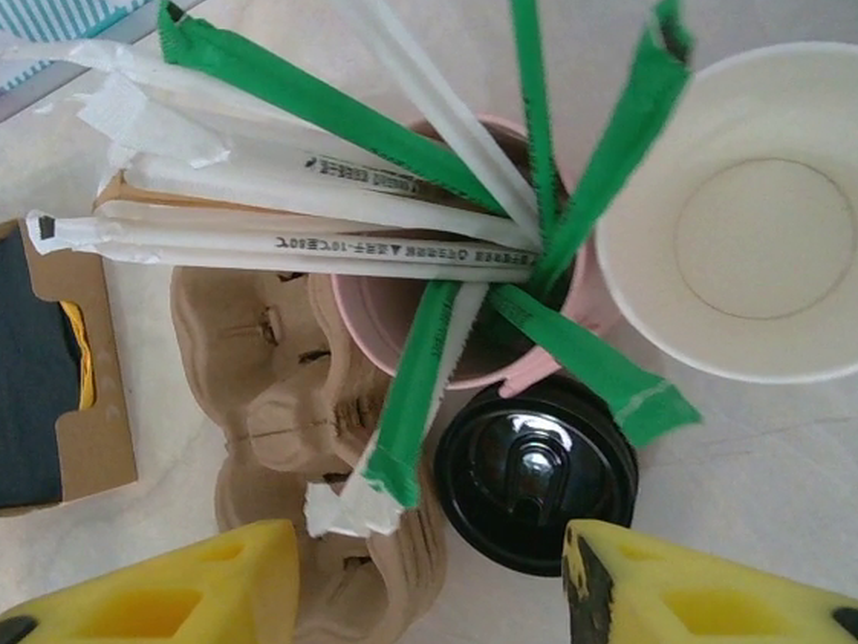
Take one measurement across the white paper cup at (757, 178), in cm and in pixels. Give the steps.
Real size: about 8.7 cm
Opposite edges: (757, 51), (757, 383)
Size in pixels = 383 - 51 = 332 px
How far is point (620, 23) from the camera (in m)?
0.282
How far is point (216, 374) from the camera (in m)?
0.310
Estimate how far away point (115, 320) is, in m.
0.463
